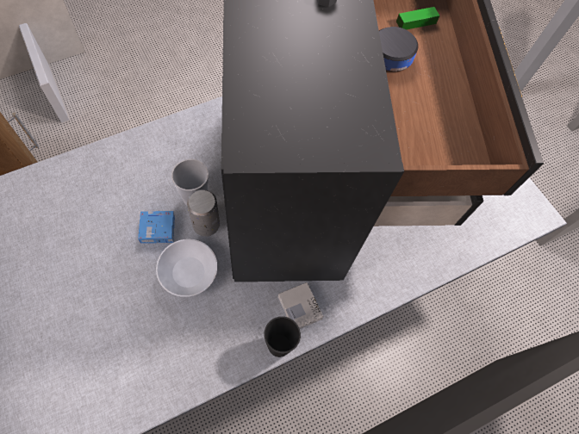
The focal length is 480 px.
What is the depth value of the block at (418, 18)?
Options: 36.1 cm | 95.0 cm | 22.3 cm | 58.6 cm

95.0 cm

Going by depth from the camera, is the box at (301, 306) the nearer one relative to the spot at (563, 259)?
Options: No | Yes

Yes

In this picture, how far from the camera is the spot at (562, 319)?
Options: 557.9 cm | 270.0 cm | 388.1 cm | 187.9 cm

187.9 cm

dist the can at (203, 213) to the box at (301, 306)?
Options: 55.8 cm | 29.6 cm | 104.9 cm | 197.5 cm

29.6 cm

